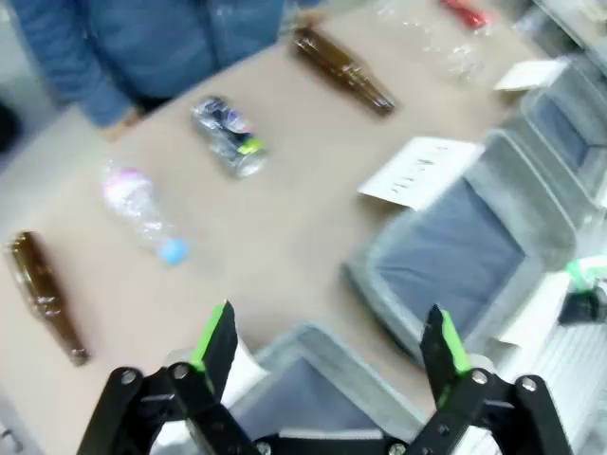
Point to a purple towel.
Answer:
I don't see the purple towel anywhere in the frame.
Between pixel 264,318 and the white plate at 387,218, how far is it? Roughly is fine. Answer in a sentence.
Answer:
I can't spot any white plate.
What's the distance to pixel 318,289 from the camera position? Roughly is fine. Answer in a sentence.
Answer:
That's 42 centimetres.
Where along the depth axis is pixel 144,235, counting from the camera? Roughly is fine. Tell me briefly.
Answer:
Close to 38 centimetres.
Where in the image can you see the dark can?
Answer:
228,137
